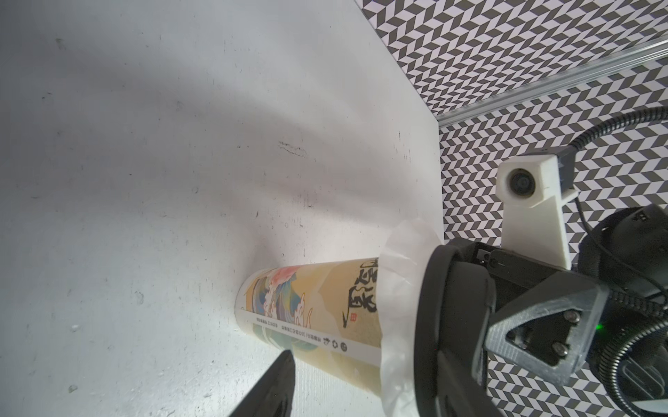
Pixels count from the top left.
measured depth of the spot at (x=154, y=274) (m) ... 0.166
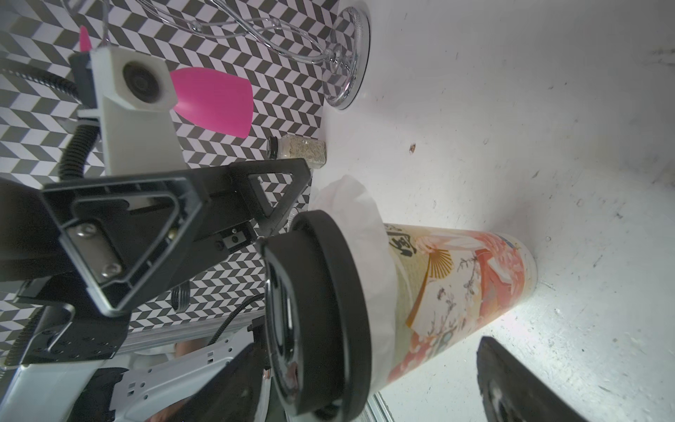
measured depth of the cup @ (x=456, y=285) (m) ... 0.114
